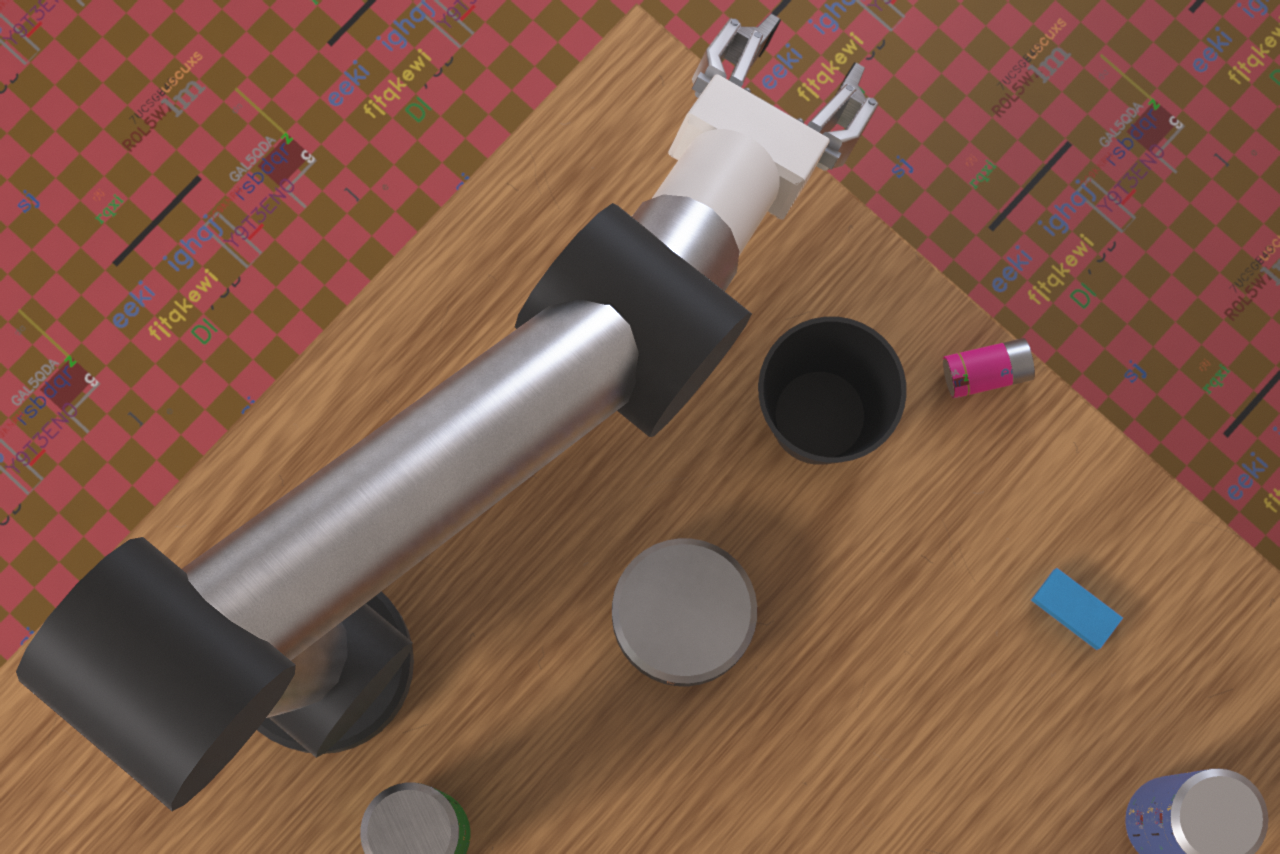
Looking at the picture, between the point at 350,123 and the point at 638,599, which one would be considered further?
the point at 350,123

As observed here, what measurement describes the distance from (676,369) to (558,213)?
0.339 meters

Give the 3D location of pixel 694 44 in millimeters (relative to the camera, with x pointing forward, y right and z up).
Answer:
(2259, 47, 328)

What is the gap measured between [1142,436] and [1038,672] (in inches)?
26.82

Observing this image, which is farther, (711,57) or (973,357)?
(973,357)

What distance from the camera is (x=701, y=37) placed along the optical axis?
2.260m

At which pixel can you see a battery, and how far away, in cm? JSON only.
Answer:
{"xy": [988, 368], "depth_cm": 157.1}

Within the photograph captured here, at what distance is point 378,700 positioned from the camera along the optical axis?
1525 millimetres

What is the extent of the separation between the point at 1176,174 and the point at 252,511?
3.269 feet

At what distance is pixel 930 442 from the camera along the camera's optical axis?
1.589m

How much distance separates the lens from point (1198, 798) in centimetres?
142.3

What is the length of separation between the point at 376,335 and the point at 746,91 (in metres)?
0.288

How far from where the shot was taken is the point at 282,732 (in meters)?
1.521

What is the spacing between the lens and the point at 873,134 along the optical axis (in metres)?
2.248

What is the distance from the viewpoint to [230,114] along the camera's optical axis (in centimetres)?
224.3

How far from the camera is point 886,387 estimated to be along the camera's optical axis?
5.025 feet

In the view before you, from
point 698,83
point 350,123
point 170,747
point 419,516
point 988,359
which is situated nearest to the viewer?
point 170,747

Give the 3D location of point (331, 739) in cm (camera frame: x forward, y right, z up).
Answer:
(145.1, -17.0, -17.2)
